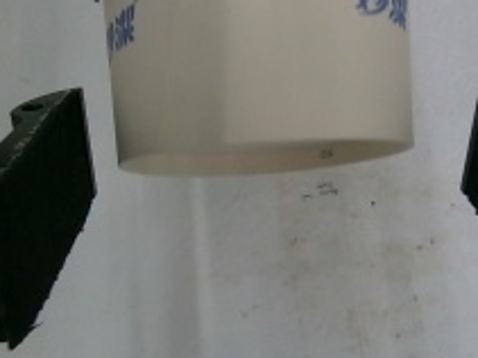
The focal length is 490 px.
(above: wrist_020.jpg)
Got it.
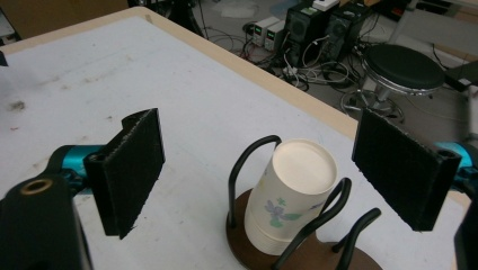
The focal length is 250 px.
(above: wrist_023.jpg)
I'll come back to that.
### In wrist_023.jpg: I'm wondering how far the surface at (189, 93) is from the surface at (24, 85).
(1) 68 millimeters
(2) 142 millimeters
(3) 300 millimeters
3

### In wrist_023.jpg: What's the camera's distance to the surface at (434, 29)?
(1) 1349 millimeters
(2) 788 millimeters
1

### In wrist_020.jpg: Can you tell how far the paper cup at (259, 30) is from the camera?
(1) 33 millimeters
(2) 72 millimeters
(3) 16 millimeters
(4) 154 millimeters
2

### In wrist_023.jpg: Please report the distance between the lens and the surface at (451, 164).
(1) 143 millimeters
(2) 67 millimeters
2

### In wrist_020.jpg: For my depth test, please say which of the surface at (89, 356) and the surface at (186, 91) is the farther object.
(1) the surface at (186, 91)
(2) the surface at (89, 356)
2

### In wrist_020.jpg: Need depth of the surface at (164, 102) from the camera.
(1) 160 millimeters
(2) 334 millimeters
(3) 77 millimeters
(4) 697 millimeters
3

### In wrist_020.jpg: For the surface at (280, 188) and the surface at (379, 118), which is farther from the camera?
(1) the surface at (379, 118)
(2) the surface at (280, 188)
2

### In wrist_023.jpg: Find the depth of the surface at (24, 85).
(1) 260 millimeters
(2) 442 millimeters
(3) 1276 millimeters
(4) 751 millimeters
2

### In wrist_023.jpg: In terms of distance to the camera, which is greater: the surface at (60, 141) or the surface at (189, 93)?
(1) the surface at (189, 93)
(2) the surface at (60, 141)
1

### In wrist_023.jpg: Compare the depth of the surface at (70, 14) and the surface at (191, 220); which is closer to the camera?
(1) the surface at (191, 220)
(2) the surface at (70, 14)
1

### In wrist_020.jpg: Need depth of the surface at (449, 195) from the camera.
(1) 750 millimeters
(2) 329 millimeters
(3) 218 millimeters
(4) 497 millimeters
3

